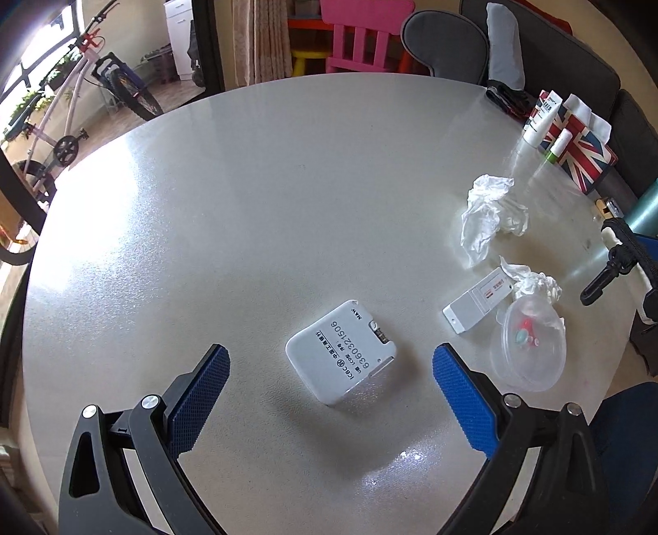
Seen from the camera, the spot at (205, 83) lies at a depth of 0.894m.
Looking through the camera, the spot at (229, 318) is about 0.133m away.
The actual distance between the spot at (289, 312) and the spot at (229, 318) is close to 0.035m.
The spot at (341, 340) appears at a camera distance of 0.123m.
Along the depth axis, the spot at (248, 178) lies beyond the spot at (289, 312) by 0.044m.
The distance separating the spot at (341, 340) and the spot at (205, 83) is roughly 1.458m.
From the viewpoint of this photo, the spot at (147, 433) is 0.048m away.
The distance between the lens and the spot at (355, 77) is 0.296m.
